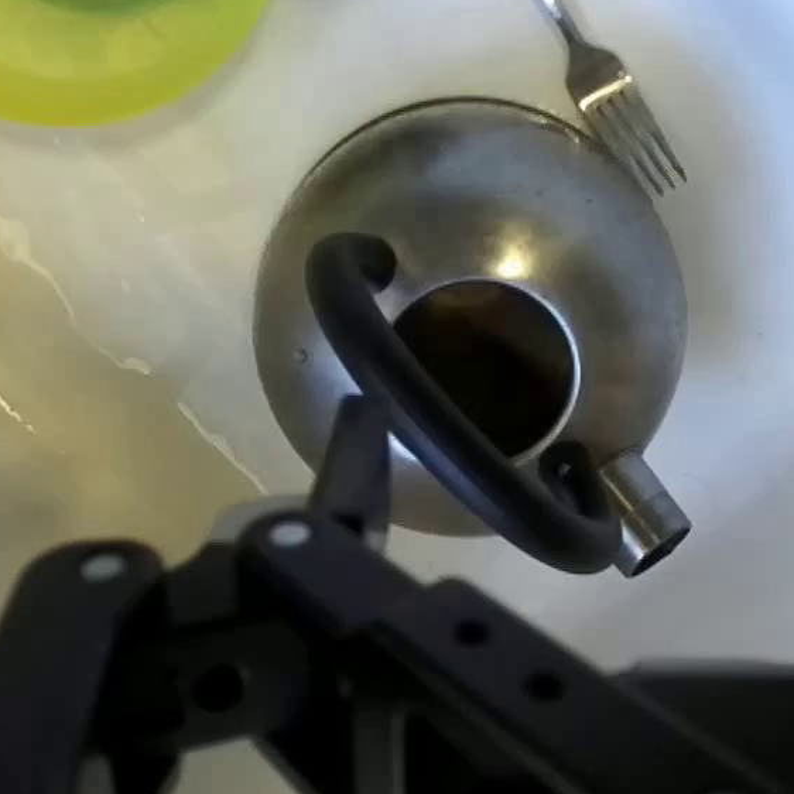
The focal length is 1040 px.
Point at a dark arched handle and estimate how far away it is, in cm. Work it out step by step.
Location: (557, 523)
Edges: (311, 254), (605, 566)
Apparent size = √((605 - 311)² + (566 - 254)²) = 429 px
Real size ≈ 13.1 cm
Distance = focal length · real size / apparent size = 1040 · 13.1 / 429 = 31.8 cm
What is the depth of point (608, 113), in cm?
47.2
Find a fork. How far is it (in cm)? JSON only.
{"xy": [602, 85], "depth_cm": 46.9}
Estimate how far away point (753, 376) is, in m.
0.514
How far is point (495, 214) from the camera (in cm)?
38.9
